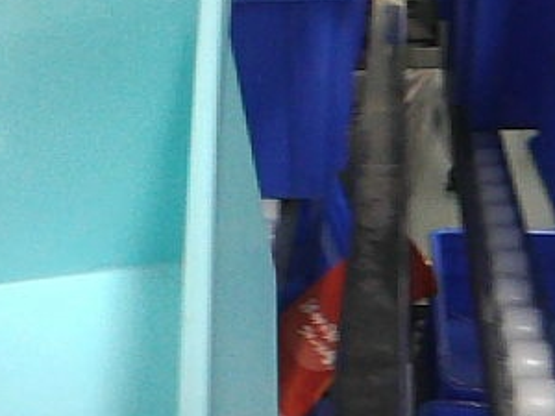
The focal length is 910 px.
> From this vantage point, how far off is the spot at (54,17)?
About 21.2 cm
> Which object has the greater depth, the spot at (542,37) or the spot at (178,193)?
The spot at (542,37)
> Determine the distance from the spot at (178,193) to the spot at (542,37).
About 56.9 cm
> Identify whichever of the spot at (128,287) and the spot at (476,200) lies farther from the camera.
The spot at (476,200)
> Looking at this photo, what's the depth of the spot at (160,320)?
About 22.9 cm
